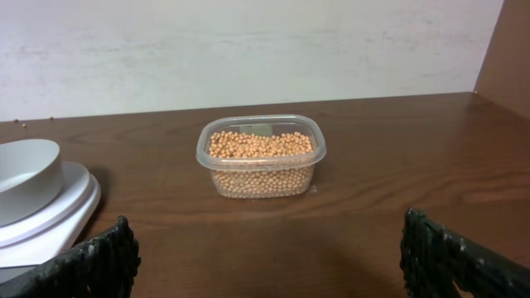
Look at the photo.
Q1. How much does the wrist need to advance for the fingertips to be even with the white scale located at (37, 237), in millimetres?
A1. 142 millimetres

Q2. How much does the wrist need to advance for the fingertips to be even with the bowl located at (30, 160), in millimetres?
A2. 226 millimetres

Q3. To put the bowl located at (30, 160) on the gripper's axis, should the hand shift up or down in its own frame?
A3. Down

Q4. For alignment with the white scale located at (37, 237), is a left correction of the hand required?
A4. Yes

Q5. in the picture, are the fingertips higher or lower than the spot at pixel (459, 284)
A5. Higher

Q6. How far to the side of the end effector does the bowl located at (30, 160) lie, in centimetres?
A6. Left by 29.6 centimetres

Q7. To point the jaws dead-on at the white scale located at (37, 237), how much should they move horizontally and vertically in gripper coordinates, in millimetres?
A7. Left by 237 millimetres and down by 131 millimetres

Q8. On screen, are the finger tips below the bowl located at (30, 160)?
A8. Yes

